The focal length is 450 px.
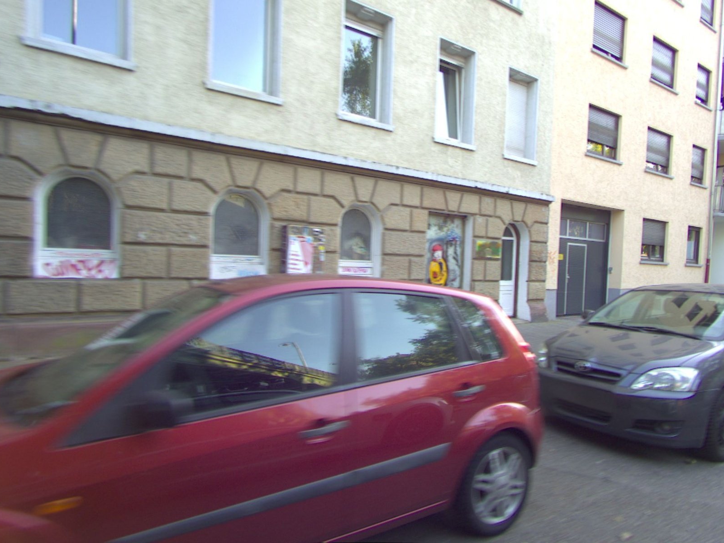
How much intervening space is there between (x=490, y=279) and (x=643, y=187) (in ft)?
24.5

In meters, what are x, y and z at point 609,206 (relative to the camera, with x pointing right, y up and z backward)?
(7.32, 1.86, -13.09)

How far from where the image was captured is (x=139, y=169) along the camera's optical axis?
6234mm

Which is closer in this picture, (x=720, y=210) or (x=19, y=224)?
(x=19, y=224)

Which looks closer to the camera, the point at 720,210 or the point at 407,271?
the point at 407,271

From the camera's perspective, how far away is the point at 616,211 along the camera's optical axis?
13381mm

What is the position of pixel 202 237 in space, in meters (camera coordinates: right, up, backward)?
(-2.38, 0.49, -6.70)

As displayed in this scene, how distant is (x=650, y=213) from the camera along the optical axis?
1426cm

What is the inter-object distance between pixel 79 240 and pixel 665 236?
54.5 ft

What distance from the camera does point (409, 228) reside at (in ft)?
29.1

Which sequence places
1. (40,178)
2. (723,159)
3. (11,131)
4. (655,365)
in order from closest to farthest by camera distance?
(655,365) → (11,131) → (40,178) → (723,159)

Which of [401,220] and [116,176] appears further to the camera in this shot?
[401,220]

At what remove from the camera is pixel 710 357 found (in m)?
3.84

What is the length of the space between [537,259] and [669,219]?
23.9 feet

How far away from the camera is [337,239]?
8.36 meters

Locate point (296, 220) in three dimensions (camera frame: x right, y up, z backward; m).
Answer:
(-1.11, 0.84, -7.57)

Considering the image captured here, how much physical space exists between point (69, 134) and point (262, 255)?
9.87 feet

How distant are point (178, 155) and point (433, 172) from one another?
4.84 metres

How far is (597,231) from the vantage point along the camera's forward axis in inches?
547

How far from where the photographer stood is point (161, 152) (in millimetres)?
6312

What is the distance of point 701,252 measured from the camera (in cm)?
1650

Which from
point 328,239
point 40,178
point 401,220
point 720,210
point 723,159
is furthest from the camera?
point 723,159

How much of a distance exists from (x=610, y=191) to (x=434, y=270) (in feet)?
22.8
